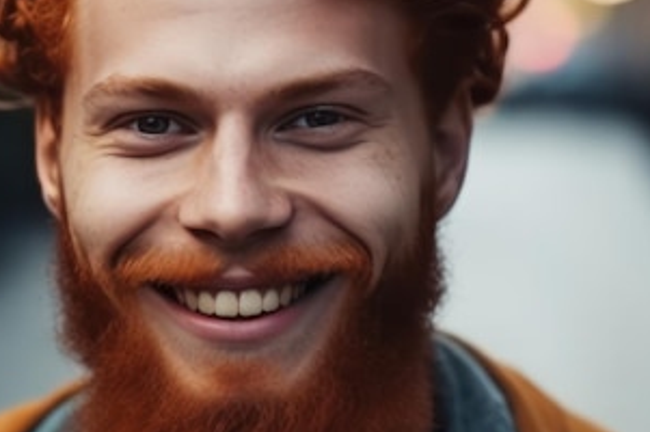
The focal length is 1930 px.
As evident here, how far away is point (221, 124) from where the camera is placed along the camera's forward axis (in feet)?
6.12

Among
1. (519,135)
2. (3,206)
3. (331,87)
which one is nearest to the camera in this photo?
(331,87)

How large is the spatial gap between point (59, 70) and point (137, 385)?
35 centimetres

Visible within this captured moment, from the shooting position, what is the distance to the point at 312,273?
1.88m

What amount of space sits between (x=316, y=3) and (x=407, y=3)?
11cm

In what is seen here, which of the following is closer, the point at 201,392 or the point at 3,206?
the point at 201,392

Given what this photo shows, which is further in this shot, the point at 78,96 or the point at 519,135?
the point at 519,135

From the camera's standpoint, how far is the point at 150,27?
1.87 meters

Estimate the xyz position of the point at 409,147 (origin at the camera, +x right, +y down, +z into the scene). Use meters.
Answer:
(0.08, -0.07, 1.93)

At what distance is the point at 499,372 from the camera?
2.16m

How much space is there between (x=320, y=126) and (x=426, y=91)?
146 millimetres

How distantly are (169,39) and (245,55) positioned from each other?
0.25 ft

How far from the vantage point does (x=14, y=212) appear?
16.4 meters

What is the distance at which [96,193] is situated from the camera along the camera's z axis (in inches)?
76.2

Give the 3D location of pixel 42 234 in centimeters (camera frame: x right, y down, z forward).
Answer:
(-244, 16, 1654)

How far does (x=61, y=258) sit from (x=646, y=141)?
3356 cm

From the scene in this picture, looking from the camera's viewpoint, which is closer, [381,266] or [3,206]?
[381,266]

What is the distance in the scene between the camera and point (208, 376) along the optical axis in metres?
1.92

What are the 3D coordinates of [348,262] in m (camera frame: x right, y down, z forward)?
(0.02, 0.05, 1.89)

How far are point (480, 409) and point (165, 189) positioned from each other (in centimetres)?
45

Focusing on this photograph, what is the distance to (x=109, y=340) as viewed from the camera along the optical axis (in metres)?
2.01

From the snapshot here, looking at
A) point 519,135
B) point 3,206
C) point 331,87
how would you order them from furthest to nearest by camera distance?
point 519,135 > point 3,206 > point 331,87

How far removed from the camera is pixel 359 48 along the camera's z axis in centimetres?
188
